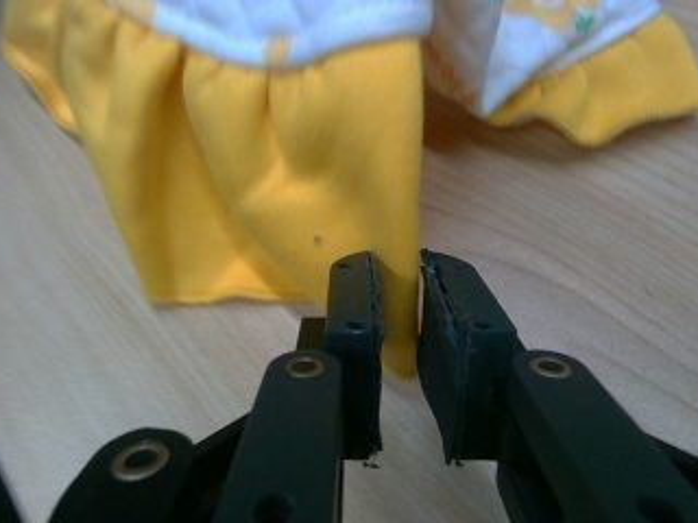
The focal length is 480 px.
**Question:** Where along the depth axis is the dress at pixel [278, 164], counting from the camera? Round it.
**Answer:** about 11 centimetres

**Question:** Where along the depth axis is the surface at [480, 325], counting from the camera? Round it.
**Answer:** about 7 centimetres

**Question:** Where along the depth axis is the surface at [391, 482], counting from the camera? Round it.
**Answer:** about 11 centimetres

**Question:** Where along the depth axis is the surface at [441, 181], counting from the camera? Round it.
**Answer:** about 15 centimetres

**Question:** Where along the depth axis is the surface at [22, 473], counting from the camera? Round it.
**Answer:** about 13 centimetres

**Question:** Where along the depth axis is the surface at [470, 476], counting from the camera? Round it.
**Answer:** about 11 centimetres

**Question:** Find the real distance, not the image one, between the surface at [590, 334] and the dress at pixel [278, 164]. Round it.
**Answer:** about 9 centimetres

